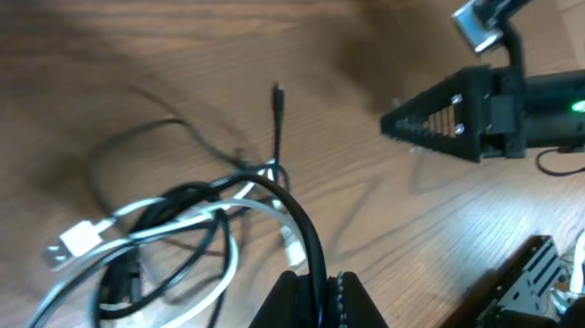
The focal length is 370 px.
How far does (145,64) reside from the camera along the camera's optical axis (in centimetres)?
30.1

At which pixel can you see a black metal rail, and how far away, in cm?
(523, 297), 46.1 cm

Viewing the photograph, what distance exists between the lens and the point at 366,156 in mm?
402

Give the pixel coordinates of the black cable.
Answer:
(309, 240)

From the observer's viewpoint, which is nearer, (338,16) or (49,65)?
(49,65)

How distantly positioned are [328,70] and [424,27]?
18.6 centimetres

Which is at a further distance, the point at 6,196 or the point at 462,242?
the point at 462,242

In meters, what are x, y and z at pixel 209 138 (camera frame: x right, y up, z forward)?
(-0.069, 0.022, 0.318)

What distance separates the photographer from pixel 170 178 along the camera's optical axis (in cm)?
29.8

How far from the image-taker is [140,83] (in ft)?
0.98

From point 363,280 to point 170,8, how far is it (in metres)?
0.31

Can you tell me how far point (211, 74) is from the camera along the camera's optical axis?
32.8cm

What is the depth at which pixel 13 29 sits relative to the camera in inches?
10.32

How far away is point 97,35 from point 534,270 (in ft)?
1.92

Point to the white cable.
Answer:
(188, 221)

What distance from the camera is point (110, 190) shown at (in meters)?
0.28

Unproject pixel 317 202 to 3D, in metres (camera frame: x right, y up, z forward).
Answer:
(0.025, -0.037, 0.363)

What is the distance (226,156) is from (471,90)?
0.20 m

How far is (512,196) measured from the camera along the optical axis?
0.53 m

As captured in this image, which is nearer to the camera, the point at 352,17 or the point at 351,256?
the point at 351,256
